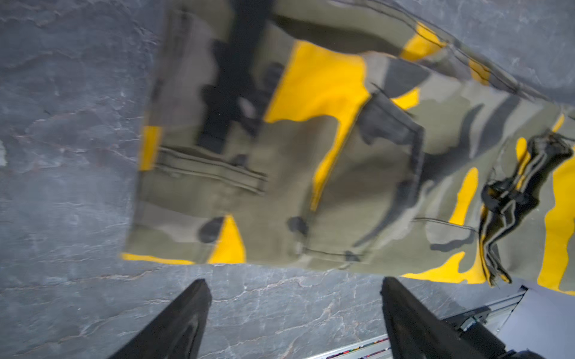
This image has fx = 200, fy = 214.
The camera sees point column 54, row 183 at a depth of 0.12 metres.
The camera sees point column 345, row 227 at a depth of 0.16 metres.
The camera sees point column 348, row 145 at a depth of 0.14 metres.
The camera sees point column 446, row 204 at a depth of 0.22 metres.
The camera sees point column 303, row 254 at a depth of 0.15 metres.
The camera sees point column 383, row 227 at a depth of 0.17 metres.
